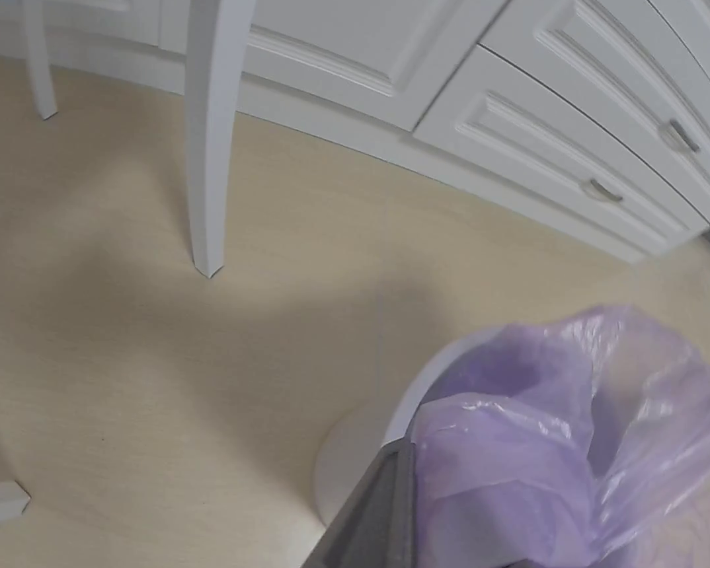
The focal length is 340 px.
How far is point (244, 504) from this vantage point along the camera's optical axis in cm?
31.5

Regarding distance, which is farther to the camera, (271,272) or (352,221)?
(352,221)

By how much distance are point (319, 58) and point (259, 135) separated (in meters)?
0.158

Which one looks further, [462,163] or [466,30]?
[462,163]

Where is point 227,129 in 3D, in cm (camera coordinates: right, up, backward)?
(-9.1, 10.5, -22.2)

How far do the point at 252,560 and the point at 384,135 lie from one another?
0.594 metres

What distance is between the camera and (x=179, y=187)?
435mm

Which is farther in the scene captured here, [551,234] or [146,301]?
[551,234]

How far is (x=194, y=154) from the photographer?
235 millimetres

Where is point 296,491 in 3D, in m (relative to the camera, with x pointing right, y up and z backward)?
(-0.068, -0.220, -0.337)

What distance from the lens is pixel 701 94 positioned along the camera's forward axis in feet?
1.028

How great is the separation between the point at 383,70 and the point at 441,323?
1.210 feet

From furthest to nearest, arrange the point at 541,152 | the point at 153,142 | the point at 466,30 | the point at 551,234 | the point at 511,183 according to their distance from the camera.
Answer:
1. the point at 551,234
2. the point at 511,183
3. the point at 541,152
4. the point at 153,142
5. the point at 466,30

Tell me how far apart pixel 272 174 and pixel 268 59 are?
0.538 feet

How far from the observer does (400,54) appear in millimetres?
394

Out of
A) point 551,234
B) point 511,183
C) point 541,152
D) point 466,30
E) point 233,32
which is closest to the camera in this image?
point 233,32

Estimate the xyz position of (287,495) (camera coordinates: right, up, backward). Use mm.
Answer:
(-77, -222, -333)

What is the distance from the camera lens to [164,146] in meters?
0.449

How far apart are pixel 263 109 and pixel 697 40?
2.144ft

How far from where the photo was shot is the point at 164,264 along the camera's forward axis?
390 millimetres

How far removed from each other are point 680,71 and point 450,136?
1.238ft

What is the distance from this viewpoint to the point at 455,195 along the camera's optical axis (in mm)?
620

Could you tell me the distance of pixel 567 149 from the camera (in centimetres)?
48.5
